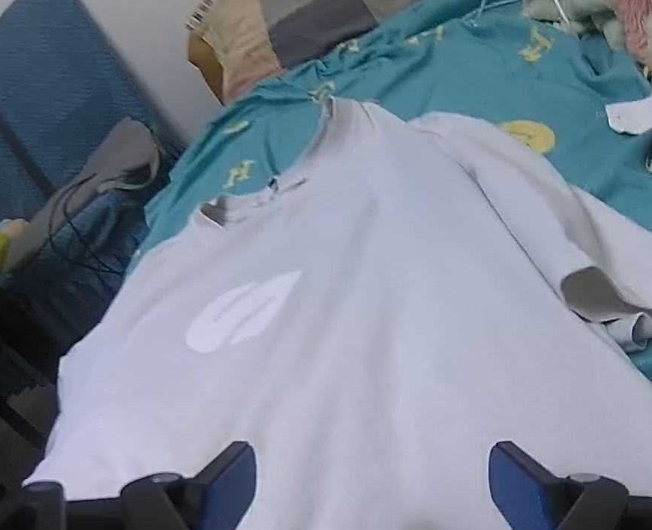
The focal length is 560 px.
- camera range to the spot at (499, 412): 8.5 in.
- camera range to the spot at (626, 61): 15.9 in.
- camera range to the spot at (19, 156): 52.4 in.
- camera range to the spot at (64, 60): 48.2 in.
